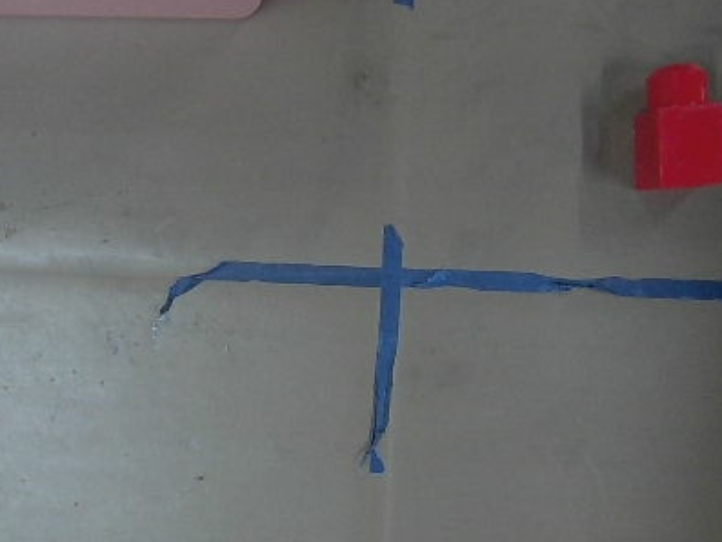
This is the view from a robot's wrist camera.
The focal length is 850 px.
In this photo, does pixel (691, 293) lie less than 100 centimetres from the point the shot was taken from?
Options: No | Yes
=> Yes
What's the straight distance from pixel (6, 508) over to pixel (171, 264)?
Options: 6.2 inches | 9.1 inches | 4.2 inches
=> 6.2 inches
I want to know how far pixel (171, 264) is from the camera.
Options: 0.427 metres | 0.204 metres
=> 0.427 metres
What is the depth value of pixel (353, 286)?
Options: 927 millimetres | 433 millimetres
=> 433 millimetres
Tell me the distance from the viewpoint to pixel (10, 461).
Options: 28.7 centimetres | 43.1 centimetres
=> 43.1 centimetres
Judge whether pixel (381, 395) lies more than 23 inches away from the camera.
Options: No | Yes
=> No
